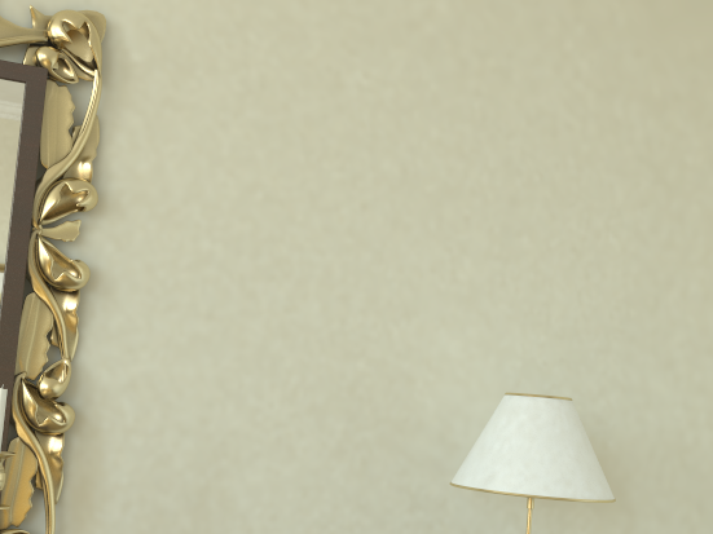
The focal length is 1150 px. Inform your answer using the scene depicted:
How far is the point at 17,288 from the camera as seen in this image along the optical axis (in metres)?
2.48

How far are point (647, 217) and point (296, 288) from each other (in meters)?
1.09

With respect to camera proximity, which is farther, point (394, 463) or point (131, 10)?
point (394, 463)

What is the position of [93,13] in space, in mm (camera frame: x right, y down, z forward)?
(-606, -584, 2637)

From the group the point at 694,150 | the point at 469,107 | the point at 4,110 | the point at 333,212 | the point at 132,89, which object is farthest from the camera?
the point at 694,150

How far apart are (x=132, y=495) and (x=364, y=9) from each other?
1.35 metres

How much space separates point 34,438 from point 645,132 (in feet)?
6.19

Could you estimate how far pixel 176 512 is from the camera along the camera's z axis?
2.65 meters

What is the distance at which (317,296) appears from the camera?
2.85 metres

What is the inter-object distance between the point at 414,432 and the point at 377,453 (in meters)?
0.12

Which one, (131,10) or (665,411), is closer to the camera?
(131,10)

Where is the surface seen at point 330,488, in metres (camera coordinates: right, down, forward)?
(-0.06, 0.55, 2.82)

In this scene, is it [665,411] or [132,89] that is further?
[665,411]

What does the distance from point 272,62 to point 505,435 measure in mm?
1065

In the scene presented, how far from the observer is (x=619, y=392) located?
3202mm

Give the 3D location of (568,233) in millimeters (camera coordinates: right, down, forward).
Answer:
(577, -91, 3172)

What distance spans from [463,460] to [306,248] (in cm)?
70

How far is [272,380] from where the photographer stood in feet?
9.12

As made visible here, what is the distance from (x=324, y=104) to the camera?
2.89 metres

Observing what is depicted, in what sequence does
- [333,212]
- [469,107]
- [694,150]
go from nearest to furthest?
[333,212] < [469,107] < [694,150]

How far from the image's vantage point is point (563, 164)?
125 inches

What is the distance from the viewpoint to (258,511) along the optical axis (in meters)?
2.74

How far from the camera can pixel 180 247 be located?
271 cm
